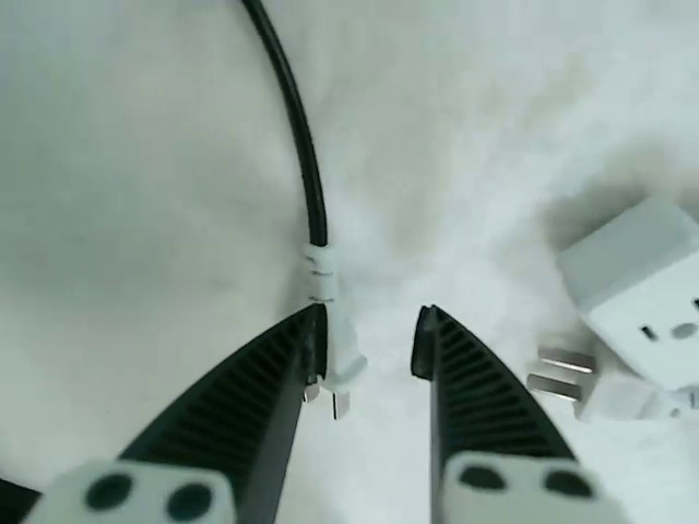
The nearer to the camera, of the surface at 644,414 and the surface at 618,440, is the surface at 644,414.
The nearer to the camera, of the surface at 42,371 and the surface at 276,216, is the surface at 276,216.
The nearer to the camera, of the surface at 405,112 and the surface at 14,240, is the surface at 405,112.
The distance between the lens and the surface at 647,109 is 0.10 meters.
